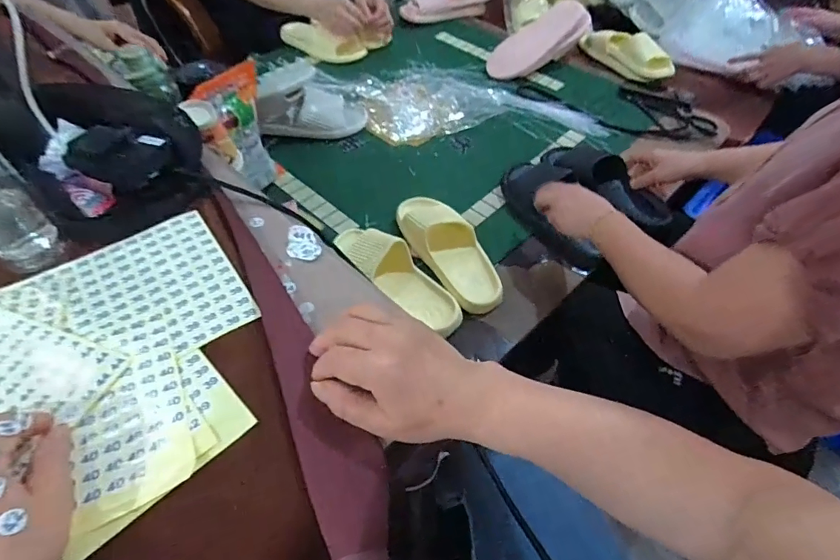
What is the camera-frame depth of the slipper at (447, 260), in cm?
74.9
